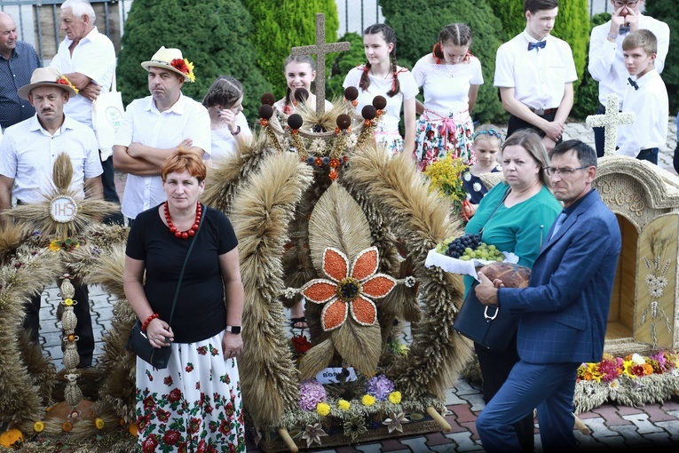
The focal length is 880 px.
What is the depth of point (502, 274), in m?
3.855
